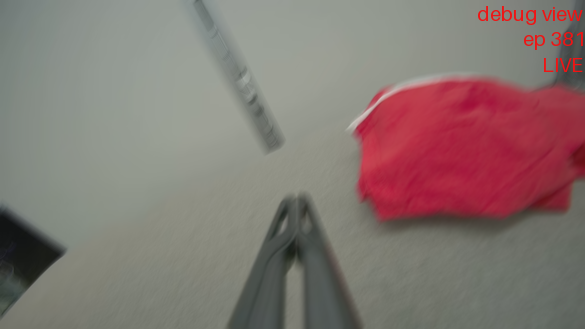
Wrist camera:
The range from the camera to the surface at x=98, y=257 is 43.0 centimeters.
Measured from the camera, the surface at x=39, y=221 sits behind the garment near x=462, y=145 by 69.6 centimeters.
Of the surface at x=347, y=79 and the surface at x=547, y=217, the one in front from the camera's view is the surface at x=547, y=217.
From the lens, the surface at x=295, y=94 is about 71.7 centimeters away.
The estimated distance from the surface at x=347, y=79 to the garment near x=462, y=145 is 60.1 centimeters.
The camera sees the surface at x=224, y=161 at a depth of 80.3 centimeters.
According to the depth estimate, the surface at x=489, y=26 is 64.3 centimeters from the camera.
